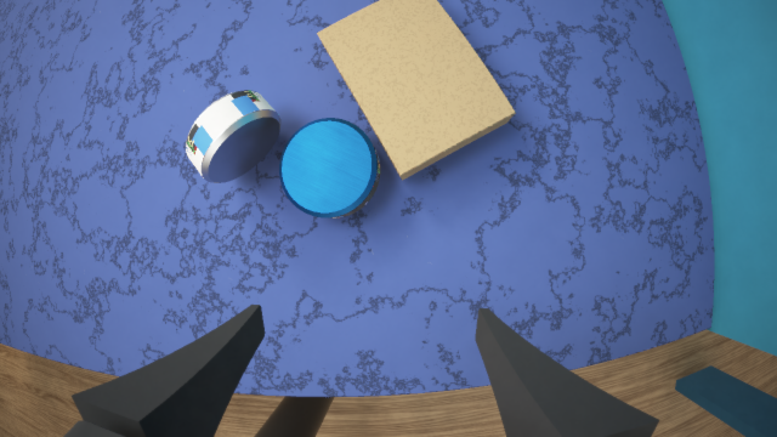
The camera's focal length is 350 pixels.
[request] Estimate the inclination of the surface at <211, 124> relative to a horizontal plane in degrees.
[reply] approx. 4 deg
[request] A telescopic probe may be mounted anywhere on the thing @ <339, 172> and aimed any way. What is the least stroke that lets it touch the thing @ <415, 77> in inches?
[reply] approx. 0.3 inches
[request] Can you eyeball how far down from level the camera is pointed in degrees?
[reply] approx. 86 deg
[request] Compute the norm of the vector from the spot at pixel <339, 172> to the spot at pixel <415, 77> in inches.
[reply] approx. 4.1 inches
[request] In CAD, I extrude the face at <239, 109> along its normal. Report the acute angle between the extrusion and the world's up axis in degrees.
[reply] approx. 37 deg
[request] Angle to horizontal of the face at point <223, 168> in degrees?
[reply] approx. 90 deg
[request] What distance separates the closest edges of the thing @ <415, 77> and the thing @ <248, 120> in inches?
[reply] approx. 2.5 inches
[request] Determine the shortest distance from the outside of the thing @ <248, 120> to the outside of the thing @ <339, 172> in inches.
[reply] approx. 0.7 inches
